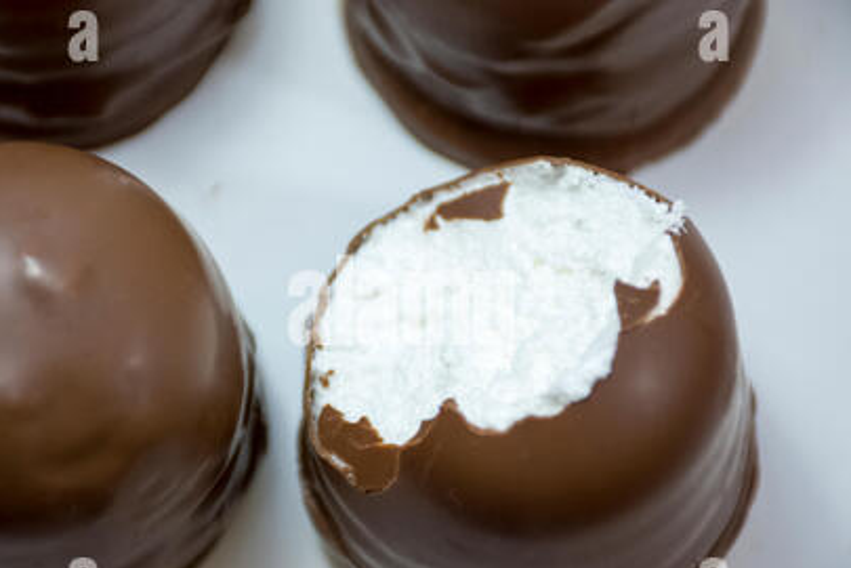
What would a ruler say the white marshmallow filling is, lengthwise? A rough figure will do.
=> 45 millimetres
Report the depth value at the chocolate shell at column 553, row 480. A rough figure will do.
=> 226 millimetres
